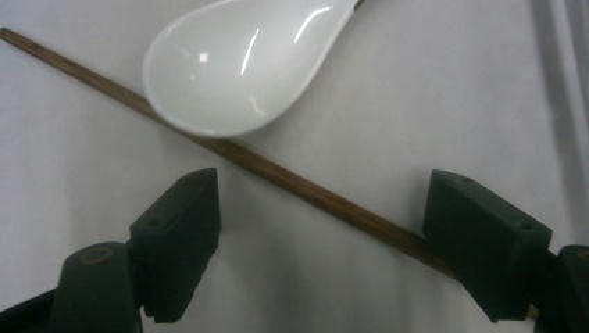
What's the straight distance from the brown chopstick seen at (299, 183) over to the point at (196, 283)? (in inches) A rough figure will do.
Answer:
2 in
Tell me the distance between the point at (381, 226) and the point at (202, 315). (in inches) A rough figure will do.
Answer:
3 in
Along the viewing direction, how far away is the brown chopstick seen at (299, 183)? (in inches) A rough figure will do.
Answer:
4 in
what is distance of the point at (342, 147) to the camera
(in inches) A rough figure will do.
Answer:
4 in
Which of these is closer to the viewer: the point at (196, 283) or the point at (202, 315)?
Answer:
The point at (196, 283)
Give the 3D distance separating the point at (416, 147) and the point at (228, 317). (in inches) A rough figure will do.
Answer:
3 in
